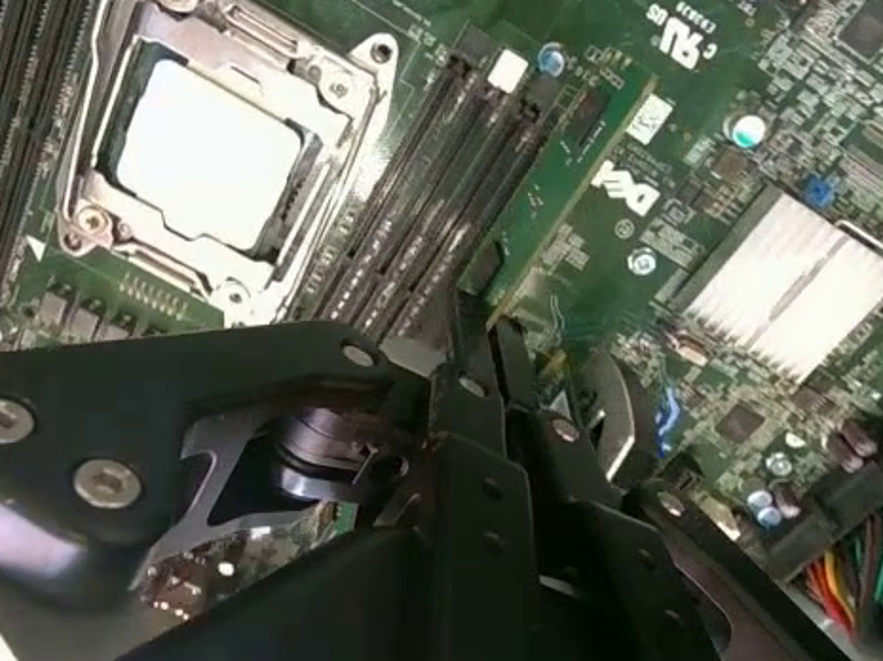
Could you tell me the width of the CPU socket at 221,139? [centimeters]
7.5 cm wide.

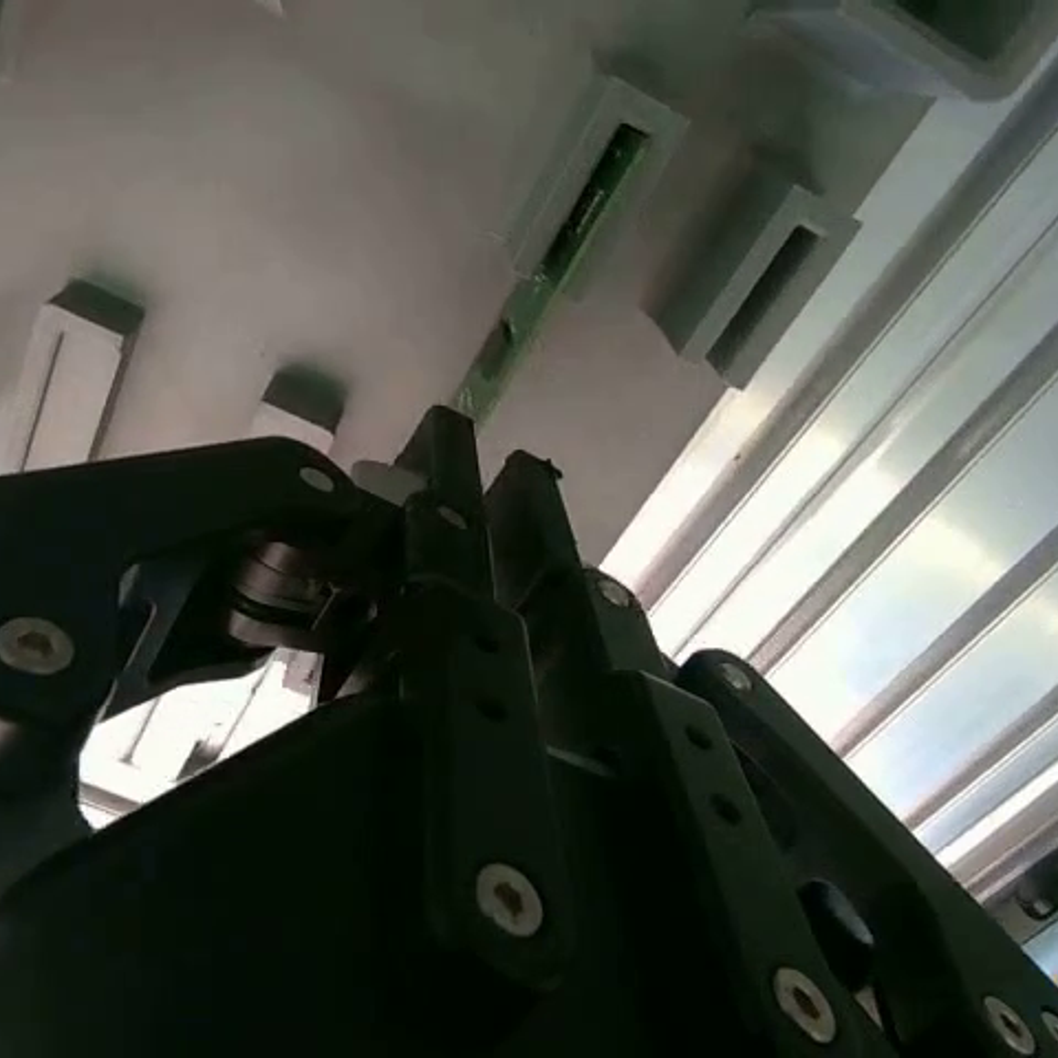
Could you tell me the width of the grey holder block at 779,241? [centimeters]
2.2 cm wide.

